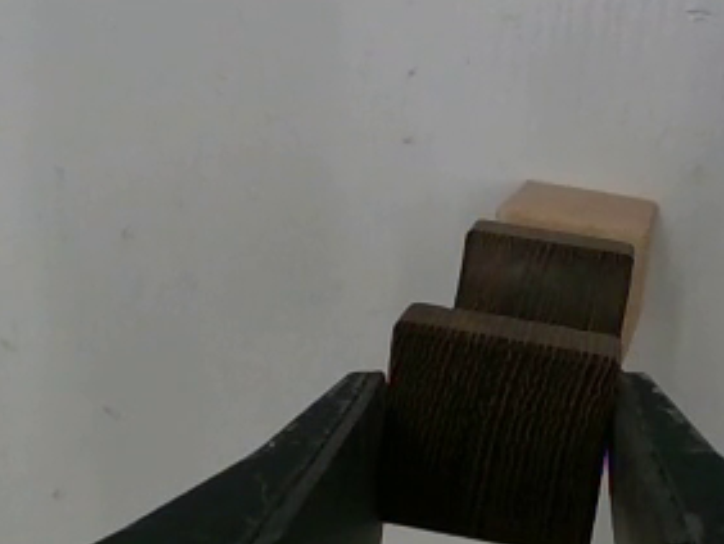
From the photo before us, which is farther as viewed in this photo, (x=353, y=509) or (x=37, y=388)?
(x=37, y=388)

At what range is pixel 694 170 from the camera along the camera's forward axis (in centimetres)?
21.0

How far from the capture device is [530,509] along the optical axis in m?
0.133

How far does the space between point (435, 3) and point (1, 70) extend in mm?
112

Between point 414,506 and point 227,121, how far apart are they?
0.133 meters

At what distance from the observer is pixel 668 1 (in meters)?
0.202

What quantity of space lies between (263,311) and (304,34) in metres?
0.069

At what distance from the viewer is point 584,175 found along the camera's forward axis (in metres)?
0.219

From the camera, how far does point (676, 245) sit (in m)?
0.216

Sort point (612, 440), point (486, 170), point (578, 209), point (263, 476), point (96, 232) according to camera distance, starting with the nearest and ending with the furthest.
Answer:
point (263, 476) < point (612, 440) < point (578, 209) < point (486, 170) < point (96, 232)

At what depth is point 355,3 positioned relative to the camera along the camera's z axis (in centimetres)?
22.7

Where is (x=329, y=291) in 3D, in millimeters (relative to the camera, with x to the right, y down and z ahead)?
(-7, 5, 249)

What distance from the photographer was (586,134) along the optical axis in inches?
8.51

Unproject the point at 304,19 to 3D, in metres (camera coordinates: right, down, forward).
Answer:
(-0.012, -0.057, 0.232)

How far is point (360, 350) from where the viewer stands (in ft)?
0.823

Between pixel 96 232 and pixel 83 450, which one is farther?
pixel 83 450

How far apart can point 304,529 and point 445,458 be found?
0.043 meters

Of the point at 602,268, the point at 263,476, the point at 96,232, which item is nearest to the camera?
the point at 263,476

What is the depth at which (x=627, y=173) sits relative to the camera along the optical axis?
21.5 centimetres

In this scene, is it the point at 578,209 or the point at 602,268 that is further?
the point at 578,209

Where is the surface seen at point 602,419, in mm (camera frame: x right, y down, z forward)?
(31, 19, 127)

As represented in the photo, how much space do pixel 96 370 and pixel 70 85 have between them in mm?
75

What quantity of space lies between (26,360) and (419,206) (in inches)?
4.76
